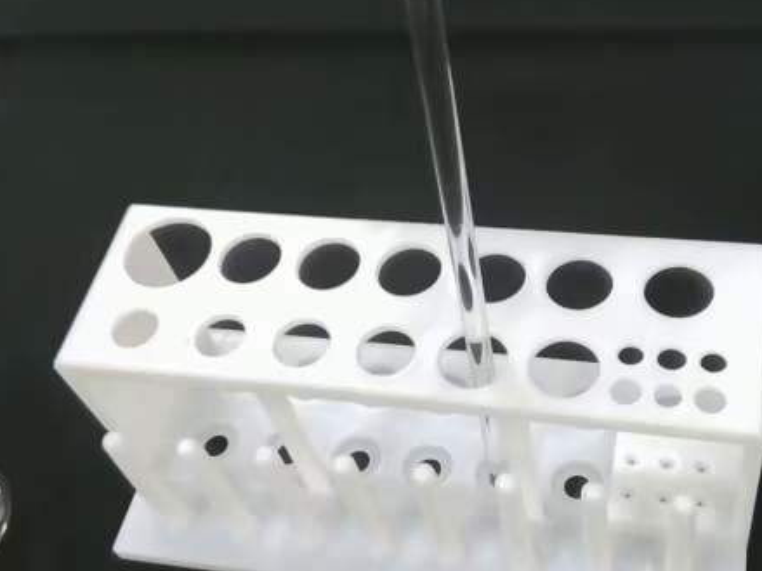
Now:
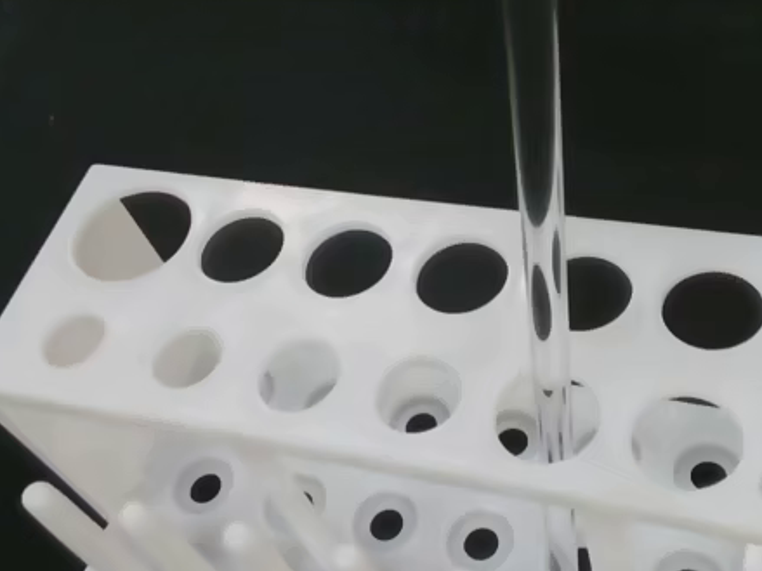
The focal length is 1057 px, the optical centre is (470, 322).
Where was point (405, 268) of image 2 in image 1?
[370, 267]
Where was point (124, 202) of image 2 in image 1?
[153, 233]
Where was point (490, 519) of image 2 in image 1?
[434, 451]
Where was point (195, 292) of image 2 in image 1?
[219, 291]
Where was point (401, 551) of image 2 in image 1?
[371, 477]
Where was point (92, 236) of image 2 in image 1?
[135, 258]
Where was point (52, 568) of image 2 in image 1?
[100, 513]
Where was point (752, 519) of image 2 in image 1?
[606, 411]
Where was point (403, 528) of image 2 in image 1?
[370, 463]
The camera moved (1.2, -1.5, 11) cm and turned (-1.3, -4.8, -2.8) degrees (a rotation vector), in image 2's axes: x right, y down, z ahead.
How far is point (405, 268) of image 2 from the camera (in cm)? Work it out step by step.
Same point in image 1: (370, 267)
Lens distortion: small
Without the rotation = (370, 267) rotated by (1.3, 4.8, 2.8) degrees = (462, 241)
Parallax in x = 462 − 405 = 57 px
Pixels from centre = 462 − 470 = -8 px
Depth = (focal length × move right − pixels from centre × move ahead) / parallax = (1057 × 1.2 − (-8) × 11) / 57 = (1268.4 − (-88)) / 57 = 1356.4 / 57 = 23.8 cm
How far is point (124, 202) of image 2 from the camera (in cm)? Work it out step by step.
Same point in image 1: (153, 233)
Lens distortion: small
Without the rotation = (153, 233) rotated by (1.3, 4.8, 2.8) degrees = (252, 198)
Parallax in x = 252 − 124 = 128 px
Pixels from centre = 252 − 470 = -218 px
Depth = (focal length × move right − pixels from centre × move ahead) / parallax = (1057 × 1.2 − (-218) × 11) / 128 = (1268.4 − (-2398)) / 128 = 3666.4 / 128 = 28.6 cm
